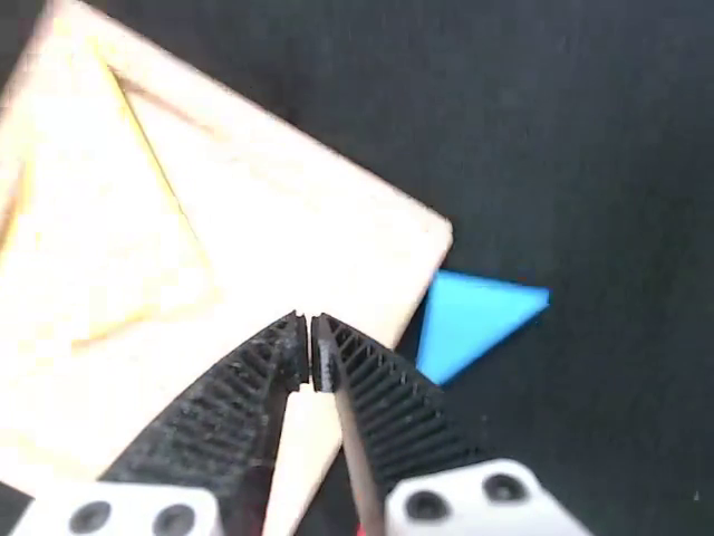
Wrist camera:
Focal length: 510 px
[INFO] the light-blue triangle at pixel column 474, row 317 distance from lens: 5.9 inches
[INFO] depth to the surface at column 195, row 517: 2.9 inches
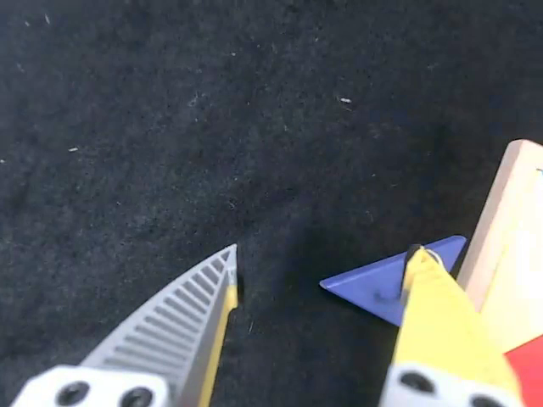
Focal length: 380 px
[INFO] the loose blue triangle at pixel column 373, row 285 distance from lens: 6.4 inches
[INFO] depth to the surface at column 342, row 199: 6.6 inches
